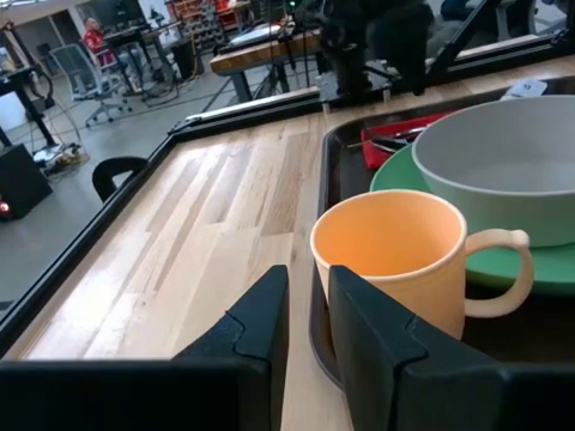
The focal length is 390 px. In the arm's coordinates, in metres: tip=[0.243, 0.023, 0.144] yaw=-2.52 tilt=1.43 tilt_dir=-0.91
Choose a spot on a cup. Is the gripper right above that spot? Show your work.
Cup: at (391, 234)
Spot straight below the gripper: below the image
Error right in the image ~ 0.044 m
Error up in the image ~ 0.131 m
Image right, in the arm's axes = (cos(yaw), sin(yaw)) = (cos(-2.52), sin(-2.52)) = (-0.813, -0.582)
Image up, in the arm's axes = (-sin(yaw), cos(yaw)) = (0.582, -0.813)
Move = error right * image right + error up * image up = 0.044 * (-0.813, -0.582) + 0.131 * (0.582, -0.813) = (0.040, -0.132) m
Goal = tip + move = (0.243, 0.023) + (0.040, -0.132) = (0.283, -0.109) m
Length of the move = sqrt(0.040**2 + (-0.132)**2) = 0.138 m
Lined up (within 0.02 m)? 0.138 >= 0.02, so no
